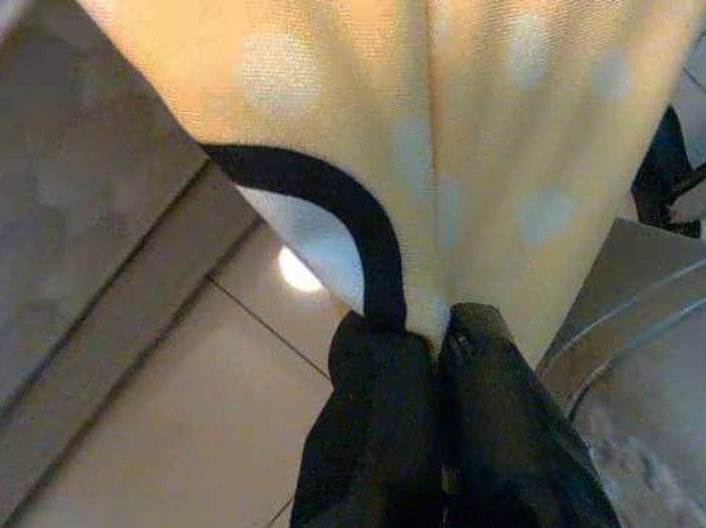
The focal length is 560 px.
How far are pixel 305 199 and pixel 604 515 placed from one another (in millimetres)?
52

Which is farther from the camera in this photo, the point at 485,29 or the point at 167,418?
the point at 167,418

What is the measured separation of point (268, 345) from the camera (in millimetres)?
667

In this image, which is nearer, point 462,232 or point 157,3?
point 157,3

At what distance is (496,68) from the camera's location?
0.296 ft

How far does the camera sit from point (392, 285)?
0.256 ft

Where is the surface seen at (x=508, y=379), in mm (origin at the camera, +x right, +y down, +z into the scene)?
(20, 15, 69)

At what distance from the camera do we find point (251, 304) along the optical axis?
2.161 ft

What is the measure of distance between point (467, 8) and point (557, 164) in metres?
0.035

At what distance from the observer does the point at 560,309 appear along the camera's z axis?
0.414ft

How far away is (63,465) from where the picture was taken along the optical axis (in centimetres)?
68.5

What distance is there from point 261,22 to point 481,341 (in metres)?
0.051

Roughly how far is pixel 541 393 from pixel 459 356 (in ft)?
0.038

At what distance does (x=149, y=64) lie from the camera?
0.078m

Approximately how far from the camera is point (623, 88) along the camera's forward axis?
0.104 meters

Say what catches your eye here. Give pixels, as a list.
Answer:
- floor tiles (116, 448)

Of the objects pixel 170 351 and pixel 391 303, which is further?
pixel 170 351

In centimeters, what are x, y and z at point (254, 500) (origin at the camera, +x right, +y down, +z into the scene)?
(-12.2, 29.3, 68.6)
